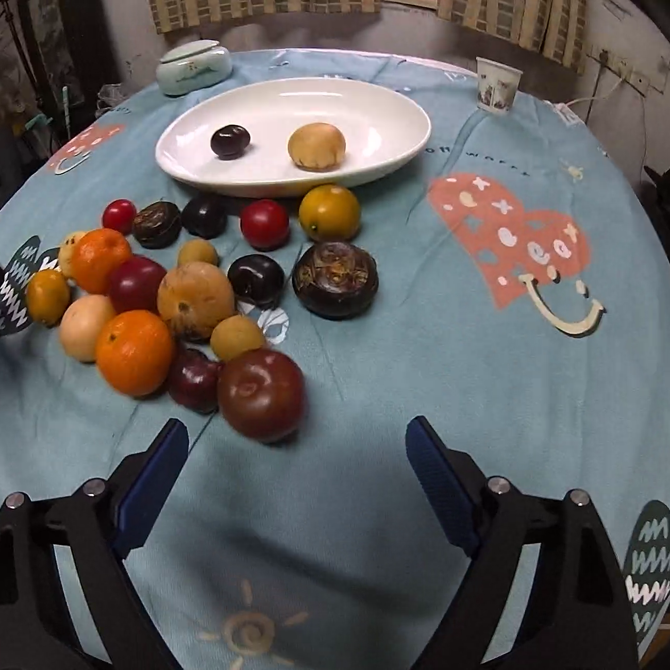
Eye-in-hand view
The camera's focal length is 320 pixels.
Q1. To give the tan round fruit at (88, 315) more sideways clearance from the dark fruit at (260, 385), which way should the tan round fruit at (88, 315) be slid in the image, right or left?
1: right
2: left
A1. 2

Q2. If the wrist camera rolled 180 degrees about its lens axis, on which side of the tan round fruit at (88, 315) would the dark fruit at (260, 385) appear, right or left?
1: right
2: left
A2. 2

